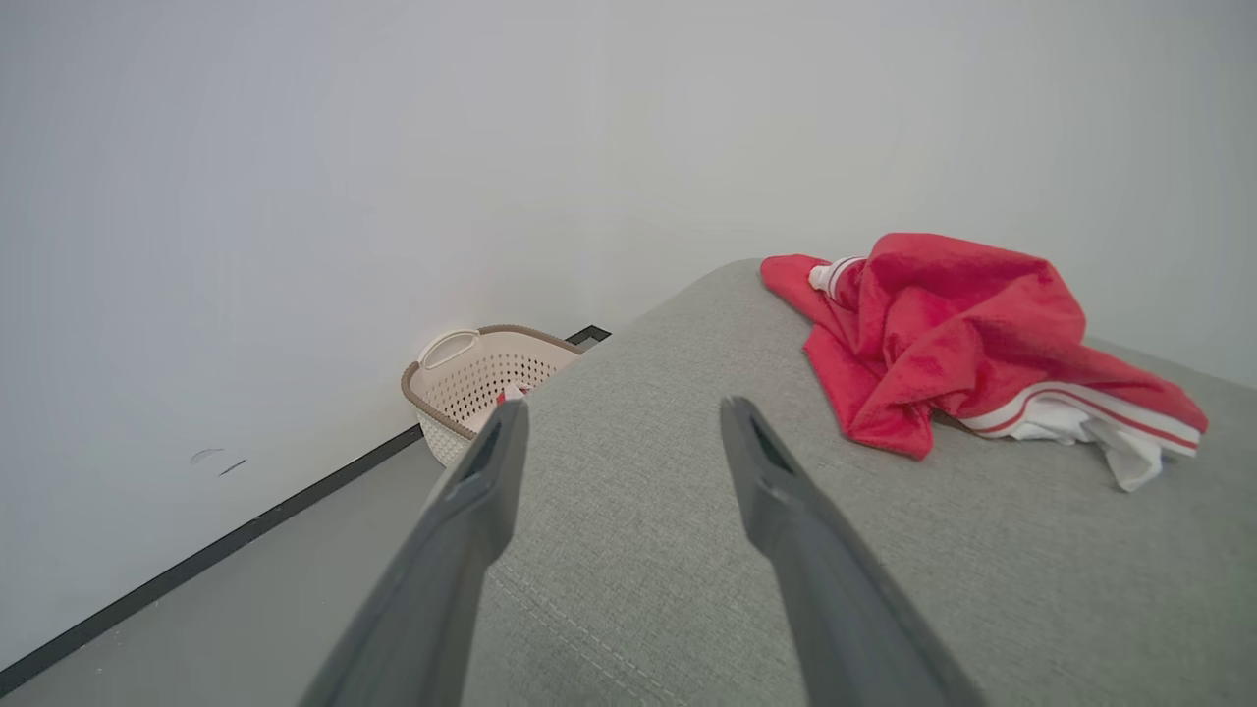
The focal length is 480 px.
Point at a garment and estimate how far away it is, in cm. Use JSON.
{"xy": [949, 320], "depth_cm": 27.5}
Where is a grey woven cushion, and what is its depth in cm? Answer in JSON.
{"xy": [1080, 582], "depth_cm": 21.3}
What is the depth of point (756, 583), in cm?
22.4
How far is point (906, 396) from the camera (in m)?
0.28
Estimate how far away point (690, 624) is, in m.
0.21
